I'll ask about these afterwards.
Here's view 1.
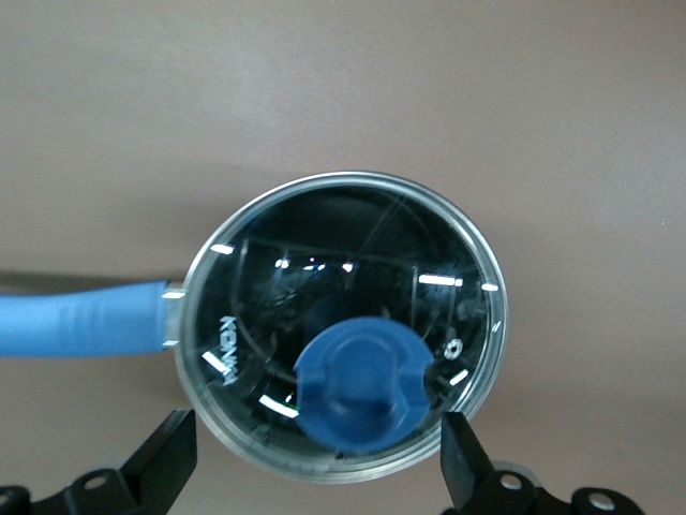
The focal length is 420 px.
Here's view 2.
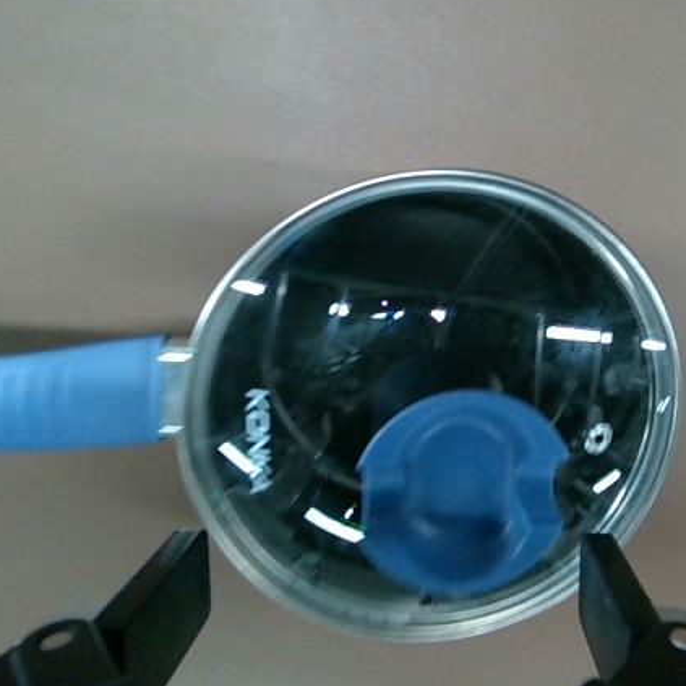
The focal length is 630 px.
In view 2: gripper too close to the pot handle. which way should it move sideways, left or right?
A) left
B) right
B
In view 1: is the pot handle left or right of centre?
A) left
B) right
A
